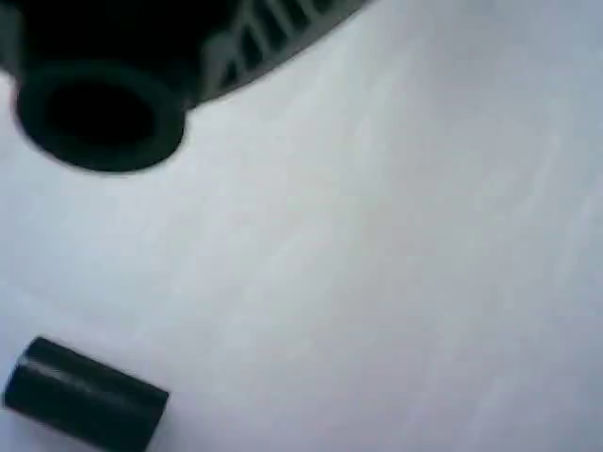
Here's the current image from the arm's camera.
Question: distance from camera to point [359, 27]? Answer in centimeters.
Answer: Around 24.8 cm.

